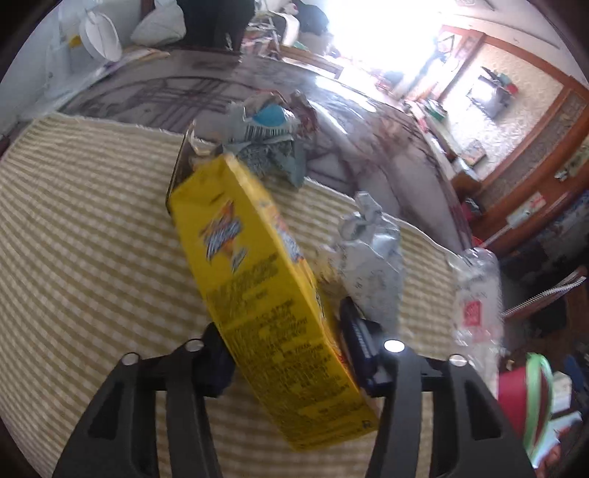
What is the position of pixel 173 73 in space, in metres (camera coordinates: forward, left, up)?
(0.263, 0.209, 0.304)

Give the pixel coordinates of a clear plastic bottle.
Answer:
(477,294)

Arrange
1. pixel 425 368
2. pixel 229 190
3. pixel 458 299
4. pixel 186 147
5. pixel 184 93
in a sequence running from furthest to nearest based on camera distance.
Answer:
pixel 184 93, pixel 458 299, pixel 186 147, pixel 229 190, pixel 425 368

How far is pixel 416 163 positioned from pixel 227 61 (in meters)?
0.43

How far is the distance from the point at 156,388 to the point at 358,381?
0.246 ft

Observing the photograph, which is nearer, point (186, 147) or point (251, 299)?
point (251, 299)

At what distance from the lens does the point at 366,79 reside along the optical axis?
3.52 m

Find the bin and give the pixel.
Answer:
(523, 390)

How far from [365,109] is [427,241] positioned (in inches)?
12.90

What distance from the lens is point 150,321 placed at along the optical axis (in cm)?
11.0

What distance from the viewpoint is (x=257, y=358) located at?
0.257 ft

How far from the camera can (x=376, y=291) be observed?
0.11 metres

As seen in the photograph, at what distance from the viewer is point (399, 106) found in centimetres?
324.2

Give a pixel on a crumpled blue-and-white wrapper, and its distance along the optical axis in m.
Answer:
(269, 132), 0.149 m

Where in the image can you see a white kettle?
(99, 37)

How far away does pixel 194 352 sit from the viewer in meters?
0.07

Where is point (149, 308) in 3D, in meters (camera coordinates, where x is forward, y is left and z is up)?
(0.113, 0.087, -0.036)

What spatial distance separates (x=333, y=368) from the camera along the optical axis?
0.240ft

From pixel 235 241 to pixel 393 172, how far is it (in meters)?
0.28

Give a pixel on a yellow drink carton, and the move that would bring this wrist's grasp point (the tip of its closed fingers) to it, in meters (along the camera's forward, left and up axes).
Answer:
(258, 287), offset (-0.049, 0.013, 0.020)

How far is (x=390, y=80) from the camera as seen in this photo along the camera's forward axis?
3397mm

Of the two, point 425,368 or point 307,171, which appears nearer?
point 425,368

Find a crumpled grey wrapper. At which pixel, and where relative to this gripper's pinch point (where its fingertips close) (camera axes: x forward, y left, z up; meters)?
[372, 257], offset (-0.019, -0.040, 0.030)
